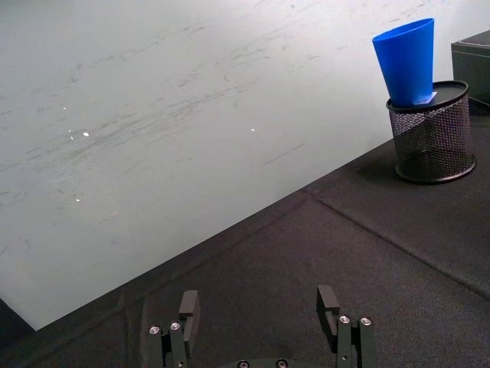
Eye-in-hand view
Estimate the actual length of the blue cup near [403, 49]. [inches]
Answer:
It's 3.6 in long.
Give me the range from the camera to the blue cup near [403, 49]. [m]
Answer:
It's 0.322 m away.
